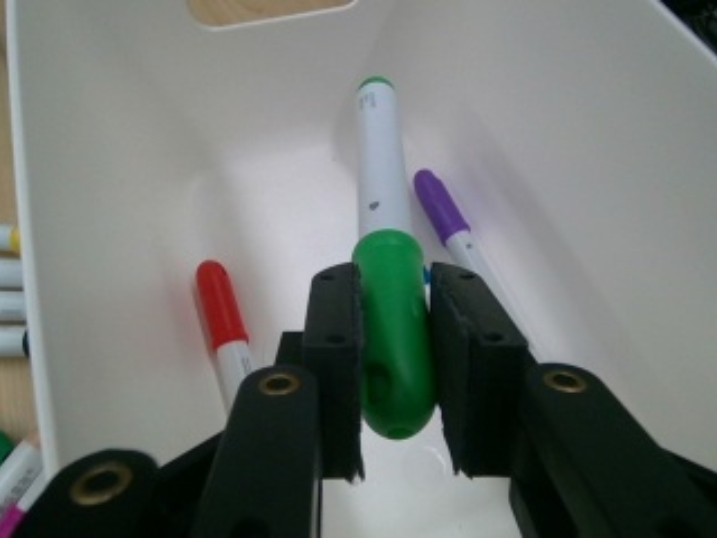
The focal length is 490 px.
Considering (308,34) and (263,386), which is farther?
(308,34)

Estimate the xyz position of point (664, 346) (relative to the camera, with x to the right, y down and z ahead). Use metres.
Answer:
(0.116, 0.029, 0.185)

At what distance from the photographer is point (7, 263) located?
237 mm

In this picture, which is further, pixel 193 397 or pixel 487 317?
pixel 193 397

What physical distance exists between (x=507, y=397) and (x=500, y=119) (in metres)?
0.189

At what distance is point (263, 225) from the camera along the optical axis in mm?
270

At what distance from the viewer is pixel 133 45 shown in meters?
0.206

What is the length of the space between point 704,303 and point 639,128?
0.063 m

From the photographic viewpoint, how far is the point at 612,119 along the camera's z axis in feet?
0.581

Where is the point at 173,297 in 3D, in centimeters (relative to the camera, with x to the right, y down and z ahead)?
(-8.4, 1.3, 22.0)

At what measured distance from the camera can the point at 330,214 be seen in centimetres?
27.8

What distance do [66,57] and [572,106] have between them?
183 millimetres

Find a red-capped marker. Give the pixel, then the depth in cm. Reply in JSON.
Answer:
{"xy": [218, 303], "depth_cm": 23.2}

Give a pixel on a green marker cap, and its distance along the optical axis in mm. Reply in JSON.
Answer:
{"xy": [395, 337], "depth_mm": 94}

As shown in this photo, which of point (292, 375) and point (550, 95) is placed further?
point (550, 95)

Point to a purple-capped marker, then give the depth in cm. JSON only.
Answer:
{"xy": [440, 207], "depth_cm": 26.8}

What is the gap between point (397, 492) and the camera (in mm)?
214

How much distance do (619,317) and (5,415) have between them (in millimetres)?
272

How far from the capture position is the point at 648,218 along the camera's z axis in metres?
0.176

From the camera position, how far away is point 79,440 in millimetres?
87
